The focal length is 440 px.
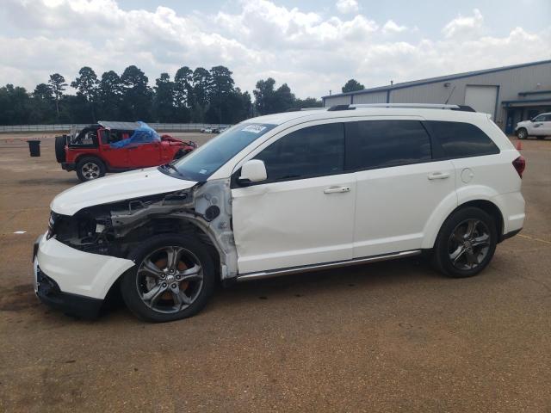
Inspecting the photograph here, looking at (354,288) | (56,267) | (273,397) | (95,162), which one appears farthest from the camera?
(95,162)

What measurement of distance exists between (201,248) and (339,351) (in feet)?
4.64

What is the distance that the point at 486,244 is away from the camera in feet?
15.9

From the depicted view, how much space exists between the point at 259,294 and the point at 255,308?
35cm

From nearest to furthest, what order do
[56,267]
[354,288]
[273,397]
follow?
[273,397], [56,267], [354,288]

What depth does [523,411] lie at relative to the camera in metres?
2.63

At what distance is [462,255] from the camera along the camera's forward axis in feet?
15.8

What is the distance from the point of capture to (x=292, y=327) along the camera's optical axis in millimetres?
3732

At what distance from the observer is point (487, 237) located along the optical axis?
4.84 metres

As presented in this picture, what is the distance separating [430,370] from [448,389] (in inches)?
9.2

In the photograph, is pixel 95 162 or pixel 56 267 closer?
pixel 56 267

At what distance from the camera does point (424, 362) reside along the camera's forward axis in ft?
10.4

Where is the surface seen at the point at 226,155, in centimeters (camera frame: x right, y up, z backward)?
(-45, 48, -414)

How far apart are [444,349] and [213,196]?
86.9 inches

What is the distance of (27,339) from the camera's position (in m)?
3.52

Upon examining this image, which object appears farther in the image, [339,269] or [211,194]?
[339,269]

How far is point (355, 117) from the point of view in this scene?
4371mm

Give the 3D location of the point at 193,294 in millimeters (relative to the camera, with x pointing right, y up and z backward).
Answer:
(-721, -774, -3896)

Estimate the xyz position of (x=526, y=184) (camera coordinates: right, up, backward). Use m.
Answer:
(6.74, 0.59, -11.95)

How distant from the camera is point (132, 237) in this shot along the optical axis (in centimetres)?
369

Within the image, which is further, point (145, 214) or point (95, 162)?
point (95, 162)

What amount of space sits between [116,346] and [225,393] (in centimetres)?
110

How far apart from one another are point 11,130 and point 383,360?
75.9m
